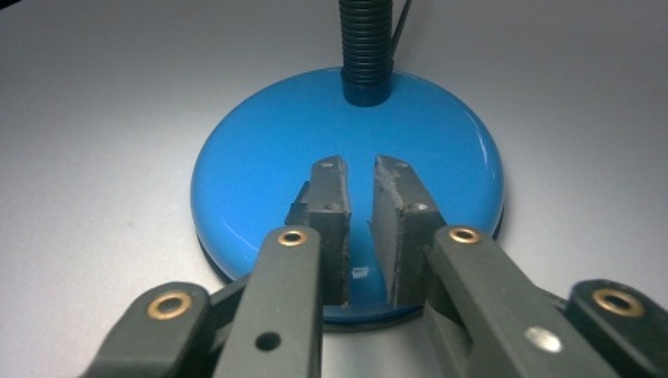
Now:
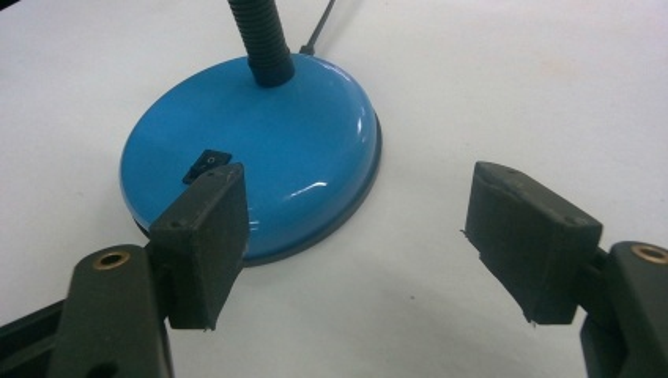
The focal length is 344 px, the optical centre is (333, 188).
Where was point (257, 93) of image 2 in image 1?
[350, 113]
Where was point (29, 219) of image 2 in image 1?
[68, 255]
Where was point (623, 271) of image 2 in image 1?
on the gripper
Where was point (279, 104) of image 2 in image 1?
[382, 127]
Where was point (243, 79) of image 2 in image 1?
[329, 96]
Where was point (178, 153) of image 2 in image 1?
[267, 184]
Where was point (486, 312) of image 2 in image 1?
out of view
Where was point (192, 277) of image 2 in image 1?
on the gripper
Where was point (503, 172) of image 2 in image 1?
on the gripper
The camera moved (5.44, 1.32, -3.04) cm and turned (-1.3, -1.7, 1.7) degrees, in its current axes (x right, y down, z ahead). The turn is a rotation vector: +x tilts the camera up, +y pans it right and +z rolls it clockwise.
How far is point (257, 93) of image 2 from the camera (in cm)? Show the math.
In image 1: (350, 113)
Lens distortion: small
Without the rotation = (350, 113) rotated by (1.3, 1.7, -1.7) degrees = (358, 104)
Parallax in x = 358 − 257 = 101 px
Pixels from centre = 358 − 333 = 25 px
Depth = (focal length × move right − pixels from centre × move ahead) ÷ parallax = (344 × 5.44 − 25 × (-3.04)) ÷ 101 = (1871.36 − (-76)) ÷ 101 = 1947.36 ÷ 101 = 19.3 cm
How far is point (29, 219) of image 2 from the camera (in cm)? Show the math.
In image 1: (68, 255)
Lens distortion: small
Without the rotation = (68, 255) rotated by (1.3, 1.7, -1.7) degrees = (87, 253)
Parallax in x = 87 − 29 = 58 px
Pixels from centre = 87 − 333 = -246 px
Depth = (focal length × move right − pixels from centre × move ahead) ÷ parallax = (344 × 5.44 − (-246) × (-3.04)) ÷ 58 = (1871.36 − 747.84) ÷ 58 = 1123.52 ÷ 58 = 19.4 cm
